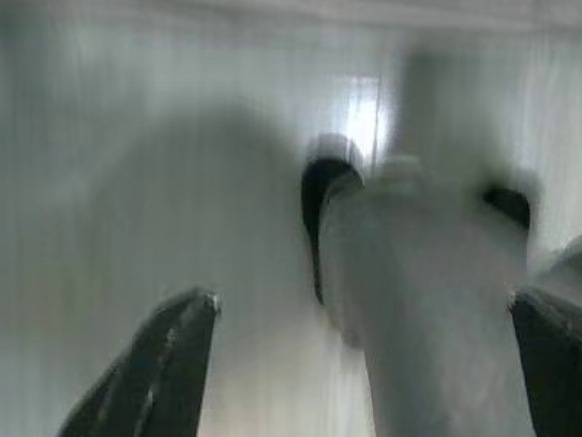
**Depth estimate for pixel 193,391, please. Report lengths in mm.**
about 98 mm

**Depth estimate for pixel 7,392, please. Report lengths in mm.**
about 655 mm

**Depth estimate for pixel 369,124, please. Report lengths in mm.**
about 609 mm

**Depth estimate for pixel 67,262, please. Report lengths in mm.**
about 622 mm

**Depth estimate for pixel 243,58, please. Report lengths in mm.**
about 588 mm

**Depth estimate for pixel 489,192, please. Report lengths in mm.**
about 634 mm

